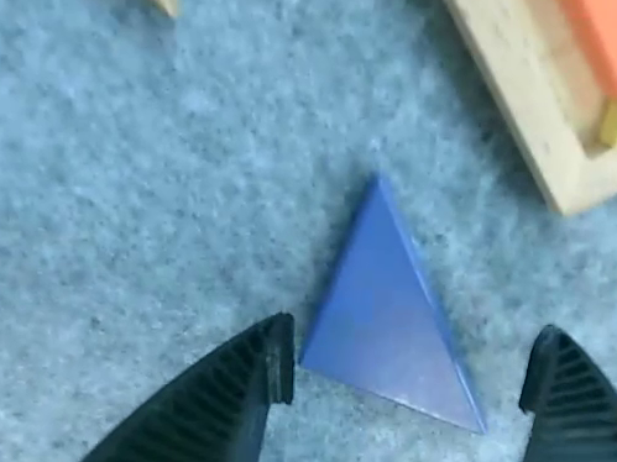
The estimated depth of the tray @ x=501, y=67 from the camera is 0.105 metres.
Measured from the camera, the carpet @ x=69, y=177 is 0.122 metres away.
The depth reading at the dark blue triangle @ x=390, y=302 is 0.120 metres.
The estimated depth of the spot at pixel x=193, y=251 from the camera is 0.127 metres.
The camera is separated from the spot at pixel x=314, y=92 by 0.115 metres.
